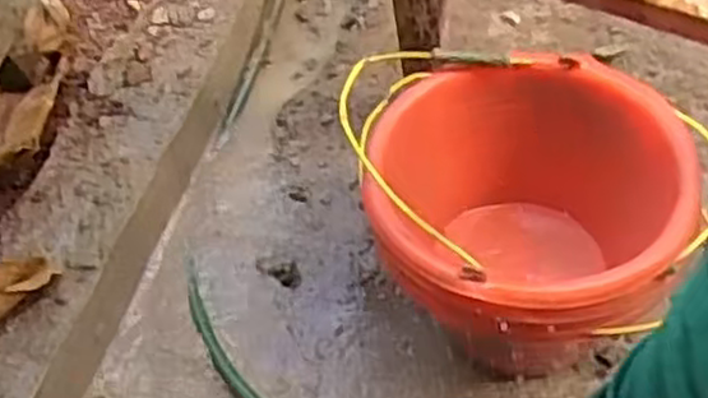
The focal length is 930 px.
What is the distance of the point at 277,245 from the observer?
1.13m

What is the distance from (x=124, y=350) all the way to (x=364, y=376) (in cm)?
27.3

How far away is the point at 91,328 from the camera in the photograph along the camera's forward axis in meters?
1.01

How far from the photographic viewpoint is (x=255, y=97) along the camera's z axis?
50.10 inches

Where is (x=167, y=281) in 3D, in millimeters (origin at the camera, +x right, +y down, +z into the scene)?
(-222, 98, 1099)

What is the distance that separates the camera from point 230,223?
1.15 meters

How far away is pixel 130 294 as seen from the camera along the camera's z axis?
1.05 metres

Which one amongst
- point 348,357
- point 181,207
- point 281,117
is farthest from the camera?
point 281,117

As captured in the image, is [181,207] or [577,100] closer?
[577,100]

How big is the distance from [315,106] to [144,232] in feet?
0.98

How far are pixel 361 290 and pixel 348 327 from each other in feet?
0.16

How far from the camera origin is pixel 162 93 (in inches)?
45.02

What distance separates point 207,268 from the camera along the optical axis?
1113 millimetres

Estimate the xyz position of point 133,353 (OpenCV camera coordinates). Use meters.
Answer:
(-0.250, 0.176, 1.041)

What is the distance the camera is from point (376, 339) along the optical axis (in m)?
1.05

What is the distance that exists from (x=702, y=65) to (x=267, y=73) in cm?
59.3

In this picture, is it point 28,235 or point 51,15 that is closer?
point 28,235

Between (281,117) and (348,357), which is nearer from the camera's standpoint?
(348,357)

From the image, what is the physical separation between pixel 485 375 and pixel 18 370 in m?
0.50

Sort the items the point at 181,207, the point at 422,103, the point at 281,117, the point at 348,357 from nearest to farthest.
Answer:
1. the point at 422,103
2. the point at 348,357
3. the point at 181,207
4. the point at 281,117

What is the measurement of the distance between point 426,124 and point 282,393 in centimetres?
33.2

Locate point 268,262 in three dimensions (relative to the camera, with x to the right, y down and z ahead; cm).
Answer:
(-10.3, 7.6, 111.3)

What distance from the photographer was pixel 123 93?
1.14 meters
